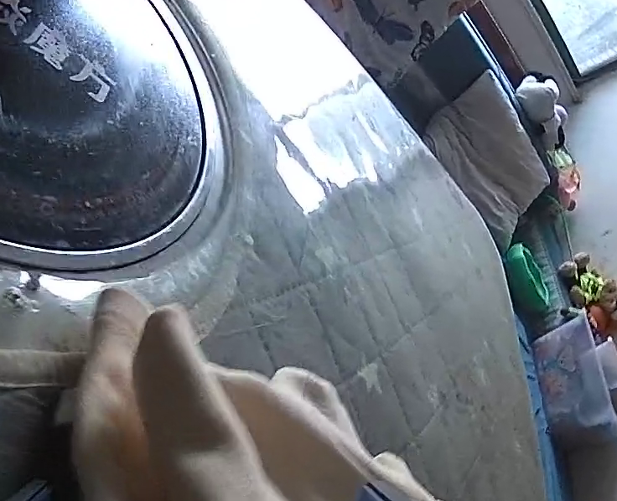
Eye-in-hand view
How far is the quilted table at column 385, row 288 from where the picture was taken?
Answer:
~39.8 centimetres
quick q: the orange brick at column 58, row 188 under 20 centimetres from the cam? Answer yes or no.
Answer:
no orange brick visible
